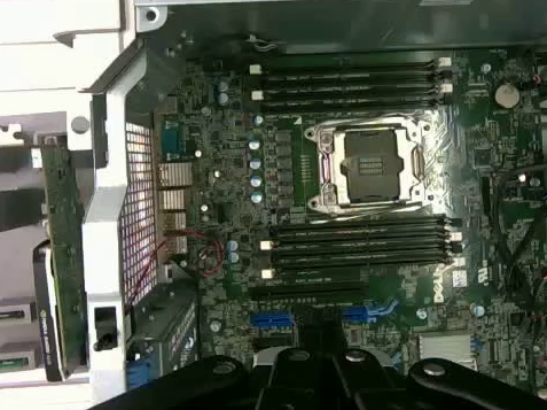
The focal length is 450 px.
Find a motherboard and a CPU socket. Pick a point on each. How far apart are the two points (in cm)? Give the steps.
Motherboard: pixel (325, 178), depth ≈ 35.5 cm
CPU socket: pixel (370, 157), depth ≈ 35.9 cm
Difference in the image plane ≈ 4.0 cm
Depth difference = 35.9 - 35.5 = 0.4 cm
Straight-line distance = √(difference in the image plane² + depth difference²) = √(4.0² + 0.4²) = 4.0 cm
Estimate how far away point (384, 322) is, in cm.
35.9
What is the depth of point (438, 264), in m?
0.36
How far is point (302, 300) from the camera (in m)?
0.36
